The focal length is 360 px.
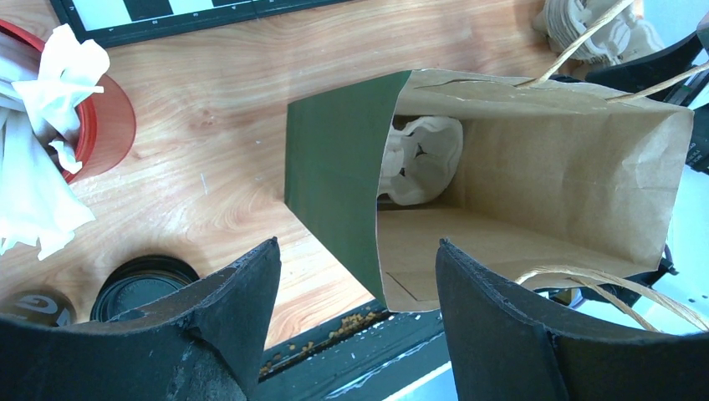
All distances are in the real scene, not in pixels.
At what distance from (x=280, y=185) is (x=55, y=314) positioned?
0.232m

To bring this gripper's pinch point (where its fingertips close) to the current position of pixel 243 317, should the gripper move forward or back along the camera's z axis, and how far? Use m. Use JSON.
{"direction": "back", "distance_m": 0.050}

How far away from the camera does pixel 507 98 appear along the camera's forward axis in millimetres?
223

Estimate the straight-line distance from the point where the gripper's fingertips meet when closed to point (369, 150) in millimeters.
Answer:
52

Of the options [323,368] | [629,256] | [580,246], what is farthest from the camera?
[323,368]

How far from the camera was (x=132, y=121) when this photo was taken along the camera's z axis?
0.338 m

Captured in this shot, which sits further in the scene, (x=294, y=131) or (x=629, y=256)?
(x=294, y=131)

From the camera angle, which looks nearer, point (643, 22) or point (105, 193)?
point (105, 193)

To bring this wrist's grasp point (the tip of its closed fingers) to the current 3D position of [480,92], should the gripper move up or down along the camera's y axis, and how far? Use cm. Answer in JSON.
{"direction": "up", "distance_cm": 8.0}

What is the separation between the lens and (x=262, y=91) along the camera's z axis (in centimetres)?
38.3

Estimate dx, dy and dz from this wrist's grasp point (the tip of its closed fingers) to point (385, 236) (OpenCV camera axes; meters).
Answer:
(0.021, 0.010, 0.153)

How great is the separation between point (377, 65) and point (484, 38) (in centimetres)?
16.2

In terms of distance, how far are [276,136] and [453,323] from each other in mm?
325

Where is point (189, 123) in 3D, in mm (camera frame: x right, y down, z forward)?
(-173, -81, 362)

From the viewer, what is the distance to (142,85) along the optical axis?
34.1cm

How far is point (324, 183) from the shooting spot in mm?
249

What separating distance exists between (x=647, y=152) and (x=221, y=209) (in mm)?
379

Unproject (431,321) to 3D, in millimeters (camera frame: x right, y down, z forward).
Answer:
(101, 170, 522)

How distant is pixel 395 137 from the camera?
1.322ft

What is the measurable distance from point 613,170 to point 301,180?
0.814 feet

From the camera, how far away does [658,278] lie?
45.3 cm

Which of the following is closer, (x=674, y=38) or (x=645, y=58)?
(x=645, y=58)

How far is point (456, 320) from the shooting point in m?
0.116

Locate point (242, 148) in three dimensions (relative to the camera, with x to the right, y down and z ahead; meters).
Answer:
(-0.127, -0.060, 0.385)

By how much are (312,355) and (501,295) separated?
1.391 ft

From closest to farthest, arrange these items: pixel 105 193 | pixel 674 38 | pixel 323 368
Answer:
pixel 105 193, pixel 323 368, pixel 674 38

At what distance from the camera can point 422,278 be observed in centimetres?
21.3
